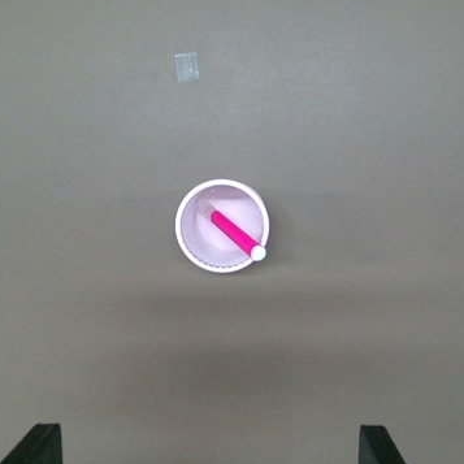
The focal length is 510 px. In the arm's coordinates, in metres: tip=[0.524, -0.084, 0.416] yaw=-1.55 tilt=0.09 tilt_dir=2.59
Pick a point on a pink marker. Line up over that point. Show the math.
Pink marker: at (244, 242)
Spot straight below the gripper: (252, 245)
Offset right in the picture ≈ -0.008 m
Offset up in the picture ≈ 0.003 m
Picture right, in the arm's axes = (cos(yaw), sin(yaw)) = (cos(-1.55), sin(-1.55)) = (0.021, -1.000)
Picture up, in the arm's axes = (-sin(yaw), cos(yaw)) = (1.000, 0.021)
Move = offset right · picture right + offset up · picture up = -0.008 · (0.021, -1.000) + 0.003 · (1.000, 0.021) = (0.003, 0.008) m
Goal = tip + move = (0.524, -0.084) + (0.003, 0.008) = (0.527, -0.076) m
Length of the move = √(0.003² + 0.008²) = 0.009 m
Already lined up (within 0.02 m)? 0.009 < 0.02, so yes
